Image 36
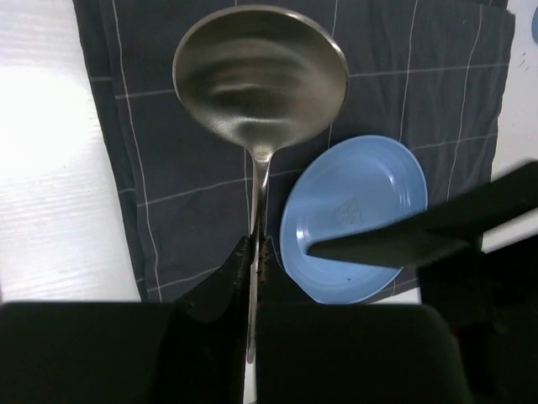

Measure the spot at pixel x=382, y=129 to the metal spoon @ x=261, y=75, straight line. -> Estimated: 28.5 centimetres.
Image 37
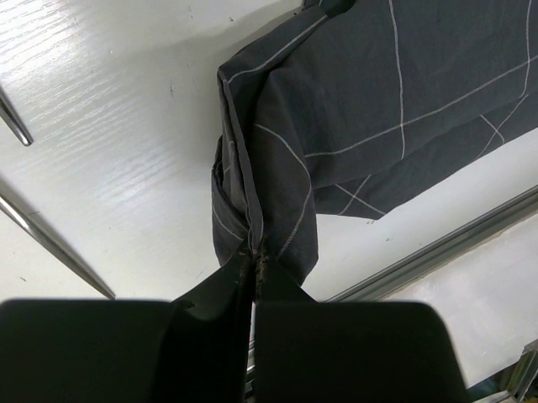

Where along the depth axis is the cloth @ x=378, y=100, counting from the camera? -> 18.9 centimetres from the camera.
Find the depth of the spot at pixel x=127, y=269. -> It's about 24.9 centimetres away.
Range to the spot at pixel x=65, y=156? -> Maybe 18.8 centimetres.
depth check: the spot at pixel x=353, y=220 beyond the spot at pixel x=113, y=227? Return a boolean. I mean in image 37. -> true
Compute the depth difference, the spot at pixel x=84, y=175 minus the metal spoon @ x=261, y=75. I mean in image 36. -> Approximately 14.9 centimetres.
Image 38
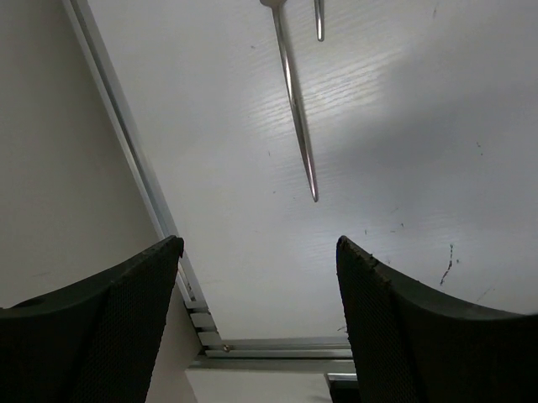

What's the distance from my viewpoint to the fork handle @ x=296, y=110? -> Close to 28.4 centimetres.
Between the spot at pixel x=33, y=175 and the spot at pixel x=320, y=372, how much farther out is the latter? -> I'd say 5.2 centimetres.
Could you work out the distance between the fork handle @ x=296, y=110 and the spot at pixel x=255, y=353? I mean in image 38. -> Close to 29.2 centimetres.
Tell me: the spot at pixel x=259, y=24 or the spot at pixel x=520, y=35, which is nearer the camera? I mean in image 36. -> The closer one is the spot at pixel x=259, y=24.
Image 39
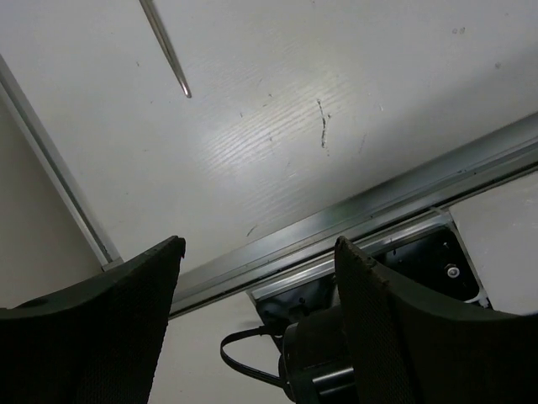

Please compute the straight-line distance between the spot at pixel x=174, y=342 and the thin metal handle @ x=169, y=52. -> ~30.8 centimetres
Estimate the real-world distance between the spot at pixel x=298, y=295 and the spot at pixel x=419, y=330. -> I get 26.9 centimetres.
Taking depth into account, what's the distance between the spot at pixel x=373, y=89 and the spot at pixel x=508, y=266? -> They're about 19.0 centimetres apart.
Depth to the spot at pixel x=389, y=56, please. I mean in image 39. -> 26.6 centimetres.
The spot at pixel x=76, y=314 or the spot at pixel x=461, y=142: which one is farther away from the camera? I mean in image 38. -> The spot at pixel x=461, y=142 is more distant.
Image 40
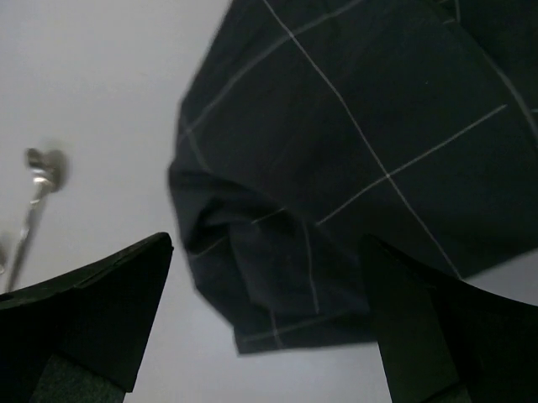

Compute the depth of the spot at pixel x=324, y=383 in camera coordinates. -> About 24.8 centimetres from the camera.
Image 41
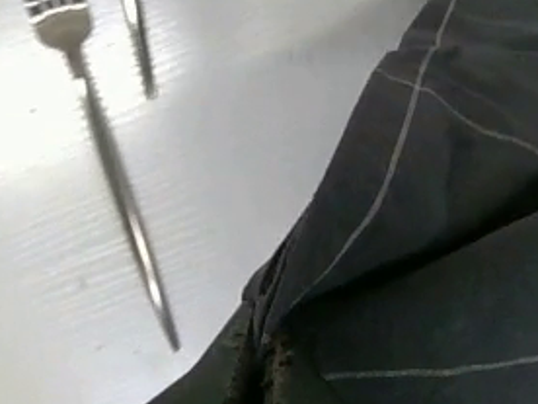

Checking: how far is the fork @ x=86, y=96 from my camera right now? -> Roughly 38.4 centimetres.
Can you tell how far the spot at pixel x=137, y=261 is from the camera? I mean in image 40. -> About 11.5 centimetres.
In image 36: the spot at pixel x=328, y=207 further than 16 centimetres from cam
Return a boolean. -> true
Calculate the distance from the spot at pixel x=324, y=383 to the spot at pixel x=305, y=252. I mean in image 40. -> That's roughly 11.0 centimetres.
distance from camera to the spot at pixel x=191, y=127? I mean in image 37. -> 20.1 centimetres or so.
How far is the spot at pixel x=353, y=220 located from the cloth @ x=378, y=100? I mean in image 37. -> About 13.6 centimetres.
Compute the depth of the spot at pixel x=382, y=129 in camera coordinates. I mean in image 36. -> Approximately 37.2 centimetres.
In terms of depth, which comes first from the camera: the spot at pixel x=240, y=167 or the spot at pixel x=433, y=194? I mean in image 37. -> Pretty sure it's the spot at pixel x=240, y=167.
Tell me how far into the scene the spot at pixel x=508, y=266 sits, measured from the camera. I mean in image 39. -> About 28.0 centimetres.
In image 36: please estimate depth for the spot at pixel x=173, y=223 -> Estimated at 30.5 centimetres.
